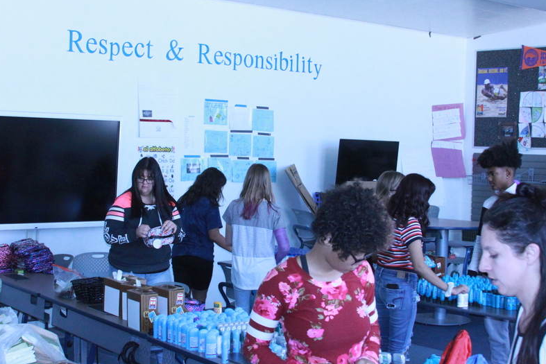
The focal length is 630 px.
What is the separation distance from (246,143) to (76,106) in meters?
1.70

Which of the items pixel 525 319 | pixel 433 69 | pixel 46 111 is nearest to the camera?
pixel 525 319

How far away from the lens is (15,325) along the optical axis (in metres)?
2.56

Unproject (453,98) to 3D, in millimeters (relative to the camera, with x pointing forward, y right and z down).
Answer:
(7925, 2270, -1056)

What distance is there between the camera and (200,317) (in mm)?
2936

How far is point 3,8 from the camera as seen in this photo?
16.0ft

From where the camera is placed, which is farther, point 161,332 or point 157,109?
point 157,109

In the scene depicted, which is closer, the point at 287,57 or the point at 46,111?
the point at 46,111

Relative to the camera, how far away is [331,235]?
76.9 inches

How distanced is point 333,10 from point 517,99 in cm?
265

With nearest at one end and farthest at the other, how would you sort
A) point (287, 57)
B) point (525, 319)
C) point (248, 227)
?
point (525, 319) → point (248, 227) → point (287, 57)

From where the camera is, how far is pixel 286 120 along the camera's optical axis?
21.2ft

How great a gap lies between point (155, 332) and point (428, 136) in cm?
552

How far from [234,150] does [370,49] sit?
7.06ft

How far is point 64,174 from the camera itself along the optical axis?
5.00 m

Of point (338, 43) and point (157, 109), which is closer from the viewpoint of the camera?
point (157, 109)

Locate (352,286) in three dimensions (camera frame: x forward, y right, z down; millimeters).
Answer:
(2063, 262, 342)

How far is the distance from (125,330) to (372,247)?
1685mm

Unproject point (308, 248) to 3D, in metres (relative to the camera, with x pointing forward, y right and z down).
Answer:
(6.53, 0.37, 0.69)

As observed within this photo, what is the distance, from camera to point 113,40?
17.6ft

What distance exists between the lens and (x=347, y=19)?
22.6 ft

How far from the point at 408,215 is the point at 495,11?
12.4 feet

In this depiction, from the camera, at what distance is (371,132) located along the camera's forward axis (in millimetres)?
7180
